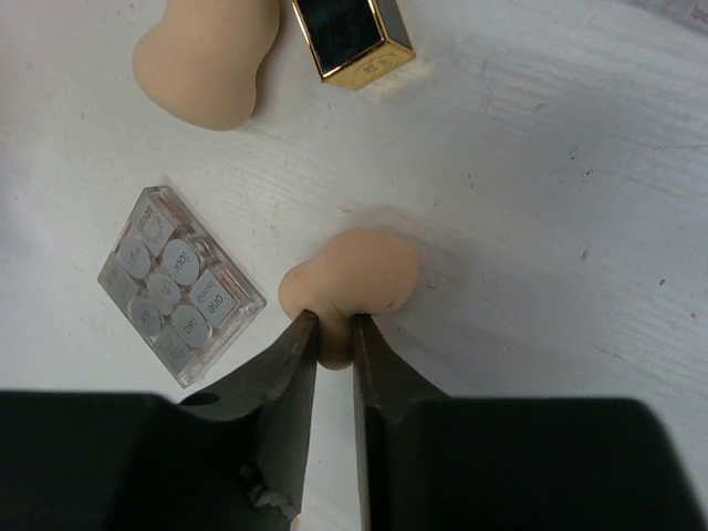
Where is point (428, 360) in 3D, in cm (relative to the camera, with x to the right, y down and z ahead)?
(2.7, 3.2, 15.5)

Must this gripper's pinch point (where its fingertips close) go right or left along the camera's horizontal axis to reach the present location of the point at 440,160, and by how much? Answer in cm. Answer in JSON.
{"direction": "right", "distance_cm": 3.3}

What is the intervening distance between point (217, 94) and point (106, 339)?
171mm

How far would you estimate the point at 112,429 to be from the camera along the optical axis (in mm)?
32

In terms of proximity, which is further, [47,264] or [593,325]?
[47,264]

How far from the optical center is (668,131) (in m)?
0.108

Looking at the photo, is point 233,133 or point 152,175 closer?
point 233,133

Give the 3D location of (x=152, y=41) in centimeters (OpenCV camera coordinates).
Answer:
(-6.2, -7.1, 13.2)

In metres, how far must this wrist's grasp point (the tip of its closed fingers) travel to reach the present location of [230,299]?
0.051

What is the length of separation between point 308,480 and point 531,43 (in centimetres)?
19.2

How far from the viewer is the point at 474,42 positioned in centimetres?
12.2

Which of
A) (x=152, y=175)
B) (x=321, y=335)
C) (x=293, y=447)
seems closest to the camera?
(x=293, y=447)

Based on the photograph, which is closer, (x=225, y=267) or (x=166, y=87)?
(x=166, y=87)

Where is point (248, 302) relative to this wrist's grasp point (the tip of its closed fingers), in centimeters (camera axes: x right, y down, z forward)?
(-3.7, -0.4, 2.6)

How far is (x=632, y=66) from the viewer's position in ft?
0.353

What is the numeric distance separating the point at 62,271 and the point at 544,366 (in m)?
0.250

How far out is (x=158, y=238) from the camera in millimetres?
183

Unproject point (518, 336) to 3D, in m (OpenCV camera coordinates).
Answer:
(0.053, 0.021, 0.139)

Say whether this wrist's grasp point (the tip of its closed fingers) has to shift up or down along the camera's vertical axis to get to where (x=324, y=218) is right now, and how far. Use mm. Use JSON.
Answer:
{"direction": "up", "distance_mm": 36}

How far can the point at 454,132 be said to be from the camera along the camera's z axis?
0.131 metres

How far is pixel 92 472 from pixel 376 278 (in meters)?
0.109

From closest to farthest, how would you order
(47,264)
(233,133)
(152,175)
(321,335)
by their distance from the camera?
(321,335), (233,133), (152,175), (47,264)

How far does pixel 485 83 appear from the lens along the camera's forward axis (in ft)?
0.405

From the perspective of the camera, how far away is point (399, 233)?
0.483ft

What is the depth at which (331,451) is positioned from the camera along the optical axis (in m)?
0.188

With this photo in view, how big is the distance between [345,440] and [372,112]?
131 millimetres

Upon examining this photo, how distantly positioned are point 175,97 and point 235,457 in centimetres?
12.0
